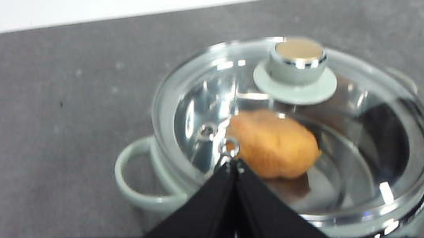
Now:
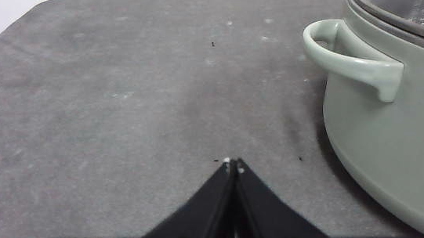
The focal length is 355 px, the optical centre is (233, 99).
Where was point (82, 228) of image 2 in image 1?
out of view
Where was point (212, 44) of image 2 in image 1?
[61, 104]
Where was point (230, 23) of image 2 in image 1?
[79, 72]
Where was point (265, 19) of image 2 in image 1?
[116, 64]
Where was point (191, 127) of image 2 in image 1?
[41, 217]
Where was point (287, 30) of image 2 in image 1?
[137, 77]
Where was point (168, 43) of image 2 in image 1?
[12, 108]
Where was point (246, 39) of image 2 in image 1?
[96, 93]
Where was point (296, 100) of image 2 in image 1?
[142, 165]
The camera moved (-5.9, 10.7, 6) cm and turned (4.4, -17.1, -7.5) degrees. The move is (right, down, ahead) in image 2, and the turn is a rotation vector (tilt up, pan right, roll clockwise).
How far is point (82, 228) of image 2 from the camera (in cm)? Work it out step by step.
In image 1: out of view, so can't triangulate
Depth by eye ≈ 25.6 cm
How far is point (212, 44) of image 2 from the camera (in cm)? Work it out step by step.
In image 1: (61, 104)
Lens distortion: small
With the camera's turn undone = (61, 104) rotated by (-4.4, 17.1, 7.5) degrees = (177, 116)
Disparity in y = 116 - 44 = 72 px
Pixels from centre = 116 - 99 = 17 px
Depth = (focal length · move down - pixels from centre · move ahead) / disparity = (355 · 10.7 - 17 · 6) / 72 = (3798.5 - 102) / 72 = 3696.5 / 72 = 51.3 cm
